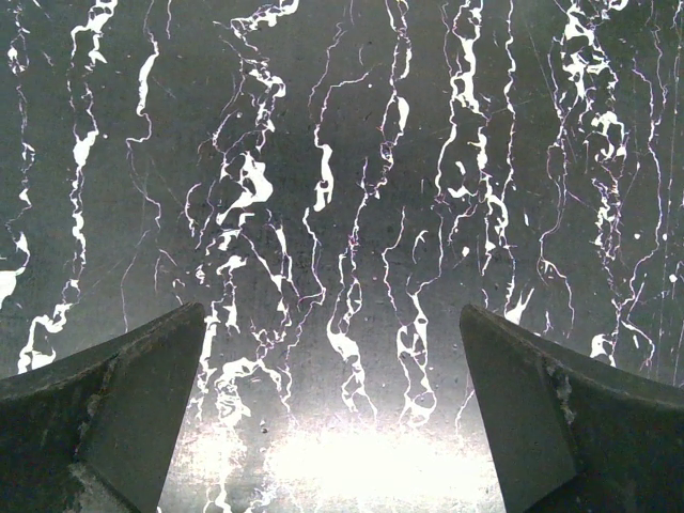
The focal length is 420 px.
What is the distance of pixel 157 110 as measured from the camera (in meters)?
0.31

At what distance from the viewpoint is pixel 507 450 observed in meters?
0.11

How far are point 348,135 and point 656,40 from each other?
0.958ft

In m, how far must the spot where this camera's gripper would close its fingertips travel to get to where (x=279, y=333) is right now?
0.17

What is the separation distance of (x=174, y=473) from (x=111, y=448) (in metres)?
0.25

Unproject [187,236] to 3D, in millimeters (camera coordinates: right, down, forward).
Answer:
(-108, -17, 310)

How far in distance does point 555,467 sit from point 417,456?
0.26 m

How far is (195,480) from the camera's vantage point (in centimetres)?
30.2

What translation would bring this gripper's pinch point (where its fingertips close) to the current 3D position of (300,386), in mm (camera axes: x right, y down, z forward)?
(-24, 76, 165)

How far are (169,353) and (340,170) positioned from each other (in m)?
0.23

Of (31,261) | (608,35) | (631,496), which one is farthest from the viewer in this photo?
(608,35)

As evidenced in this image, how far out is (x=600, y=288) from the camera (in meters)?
0.35

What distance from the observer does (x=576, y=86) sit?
0.35 m

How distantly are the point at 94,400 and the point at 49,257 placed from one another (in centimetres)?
26.8

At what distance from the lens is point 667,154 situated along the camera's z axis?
0.36 m

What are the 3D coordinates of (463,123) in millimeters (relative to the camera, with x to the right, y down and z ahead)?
(106, -112, 340)

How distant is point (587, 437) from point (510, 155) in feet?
1.02

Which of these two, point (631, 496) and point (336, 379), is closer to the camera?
point (631, 496)

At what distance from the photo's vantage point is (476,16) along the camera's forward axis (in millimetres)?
346

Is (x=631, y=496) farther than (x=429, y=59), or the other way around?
(x=429, y=59)

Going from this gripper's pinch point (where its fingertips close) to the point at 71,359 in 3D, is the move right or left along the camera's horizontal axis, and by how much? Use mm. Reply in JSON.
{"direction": "left", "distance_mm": 58}

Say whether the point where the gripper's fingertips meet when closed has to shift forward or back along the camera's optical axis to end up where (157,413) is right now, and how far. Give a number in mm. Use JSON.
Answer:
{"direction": "back", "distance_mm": 38}

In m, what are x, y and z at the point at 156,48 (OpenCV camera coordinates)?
(-0.134, -0.160, 0.314)

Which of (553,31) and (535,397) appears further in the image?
(553,31)

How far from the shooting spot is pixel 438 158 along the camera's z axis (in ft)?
1.10

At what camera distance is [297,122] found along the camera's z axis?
324 mm

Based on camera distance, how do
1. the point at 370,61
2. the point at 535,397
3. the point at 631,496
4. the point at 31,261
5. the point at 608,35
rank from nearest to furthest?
the point at 631,496 < the point at 535,397 < the point at 31,261 < the point at 370,61 < the point at 608,35
